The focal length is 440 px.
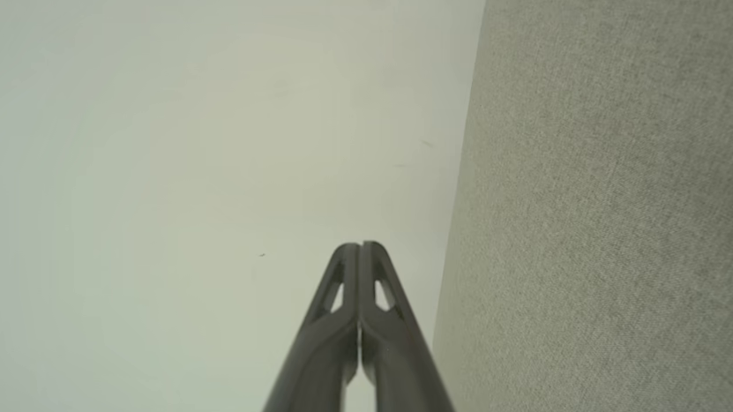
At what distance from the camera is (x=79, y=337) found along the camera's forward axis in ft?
2.251

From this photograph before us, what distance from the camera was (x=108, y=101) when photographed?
55.7cm

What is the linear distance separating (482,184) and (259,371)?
21.70 inches

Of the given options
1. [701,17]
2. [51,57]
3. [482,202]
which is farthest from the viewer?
[51,57]

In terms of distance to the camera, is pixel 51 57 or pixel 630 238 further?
pixel 51 57

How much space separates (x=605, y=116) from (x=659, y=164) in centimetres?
4.2

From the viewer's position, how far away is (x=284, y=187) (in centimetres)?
61.9

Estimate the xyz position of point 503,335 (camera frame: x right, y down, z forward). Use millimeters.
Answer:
(99, 94, 306)

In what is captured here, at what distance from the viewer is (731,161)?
0.137 meters

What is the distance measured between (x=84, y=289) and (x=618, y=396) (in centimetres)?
72.6

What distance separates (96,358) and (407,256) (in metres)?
0.540

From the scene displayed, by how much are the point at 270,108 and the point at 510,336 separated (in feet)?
1.385

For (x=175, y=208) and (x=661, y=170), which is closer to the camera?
(x=661, y=170)

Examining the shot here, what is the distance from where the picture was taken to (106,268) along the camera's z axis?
25.42 inches

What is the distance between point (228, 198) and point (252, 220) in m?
0.046

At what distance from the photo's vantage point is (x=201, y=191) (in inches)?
24.19

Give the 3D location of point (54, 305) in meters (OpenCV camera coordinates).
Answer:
(-0.493, 0.156, 0.666)

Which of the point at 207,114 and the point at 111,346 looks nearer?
the point at 207,114

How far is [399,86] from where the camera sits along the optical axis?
1.865ft

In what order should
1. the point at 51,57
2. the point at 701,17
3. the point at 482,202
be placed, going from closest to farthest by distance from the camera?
the point at 701,17
the point at 482,202
the point at 51,57

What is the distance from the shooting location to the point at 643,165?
0.572 ft

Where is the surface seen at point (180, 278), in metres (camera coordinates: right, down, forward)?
(-0.289, 0.111, 0.663)

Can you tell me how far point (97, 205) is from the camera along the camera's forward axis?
608 mm
